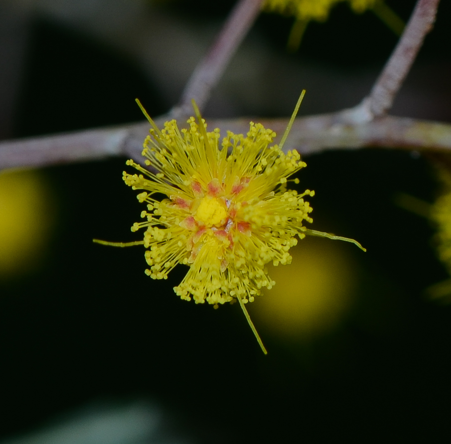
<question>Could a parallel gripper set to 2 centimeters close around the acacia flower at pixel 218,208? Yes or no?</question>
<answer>Yes</answer>
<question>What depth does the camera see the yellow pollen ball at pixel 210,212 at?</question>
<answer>3.1 centimeters</answer>
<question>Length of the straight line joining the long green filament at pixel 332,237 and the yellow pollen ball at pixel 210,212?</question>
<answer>0.5 centimeters</answer>
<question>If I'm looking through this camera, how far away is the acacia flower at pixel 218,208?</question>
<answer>3.1 centimeters</answer>
